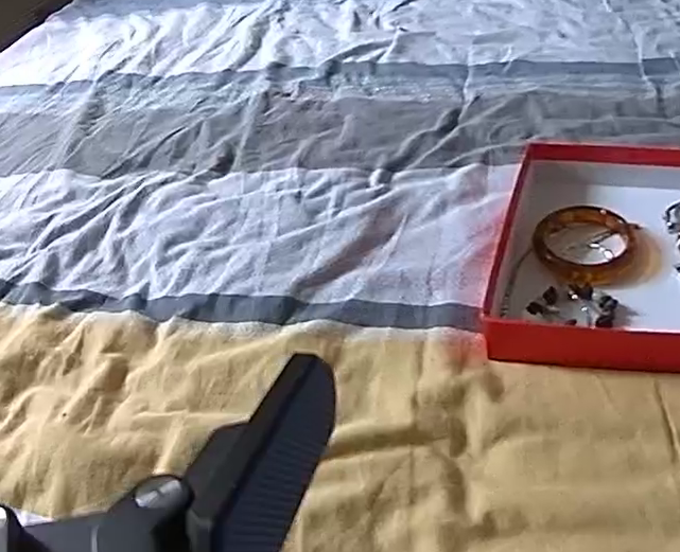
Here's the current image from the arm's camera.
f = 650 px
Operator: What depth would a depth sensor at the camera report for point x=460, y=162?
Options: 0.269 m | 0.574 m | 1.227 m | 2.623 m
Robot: 0.574 m
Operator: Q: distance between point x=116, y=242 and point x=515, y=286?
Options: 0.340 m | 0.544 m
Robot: 0.340 m
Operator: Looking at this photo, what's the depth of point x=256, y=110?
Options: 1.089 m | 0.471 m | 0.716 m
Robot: 0.716 m
